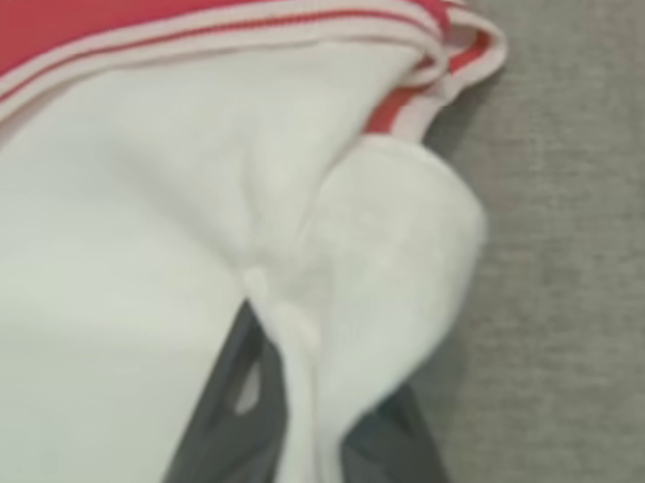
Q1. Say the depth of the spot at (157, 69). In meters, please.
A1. Depth: 0.140 meters.

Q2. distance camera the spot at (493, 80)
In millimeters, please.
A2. 151 millimeters or so.

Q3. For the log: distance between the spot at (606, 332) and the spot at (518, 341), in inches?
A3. It's about 0.5 inches.

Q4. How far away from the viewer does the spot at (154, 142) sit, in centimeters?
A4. Its depth is about 13.0 centimeters.

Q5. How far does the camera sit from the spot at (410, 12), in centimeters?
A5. Somewhere near 13.3 centimeters.

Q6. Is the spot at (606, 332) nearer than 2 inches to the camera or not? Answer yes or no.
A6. no

